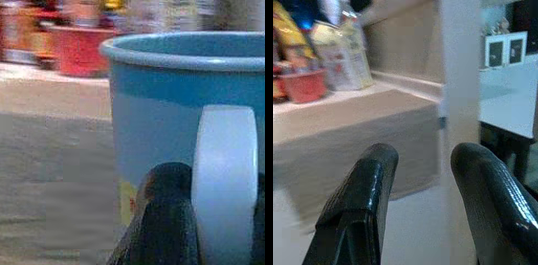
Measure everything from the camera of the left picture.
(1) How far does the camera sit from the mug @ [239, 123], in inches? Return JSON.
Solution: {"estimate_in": 3.4}
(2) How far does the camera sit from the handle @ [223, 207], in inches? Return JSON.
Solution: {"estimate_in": 2.9}
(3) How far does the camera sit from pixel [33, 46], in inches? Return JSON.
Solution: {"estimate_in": 35.0}
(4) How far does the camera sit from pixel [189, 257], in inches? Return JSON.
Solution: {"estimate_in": 2.5}
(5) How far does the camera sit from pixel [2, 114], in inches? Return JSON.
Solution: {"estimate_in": 18.3}
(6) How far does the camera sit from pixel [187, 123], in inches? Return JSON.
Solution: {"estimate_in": 4.2}
